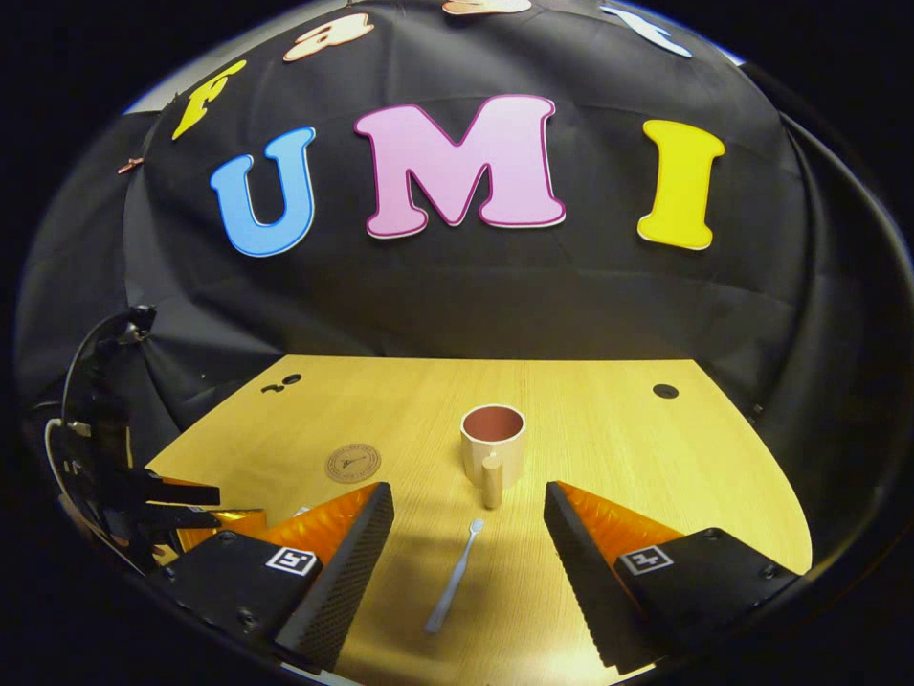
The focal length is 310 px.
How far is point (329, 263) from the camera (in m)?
0.581
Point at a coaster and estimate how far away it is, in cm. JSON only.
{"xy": [353, 462], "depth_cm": 41.0}
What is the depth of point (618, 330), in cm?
57.1
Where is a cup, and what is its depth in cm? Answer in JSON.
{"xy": [493, 423], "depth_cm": 37.3}
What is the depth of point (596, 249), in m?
0.486
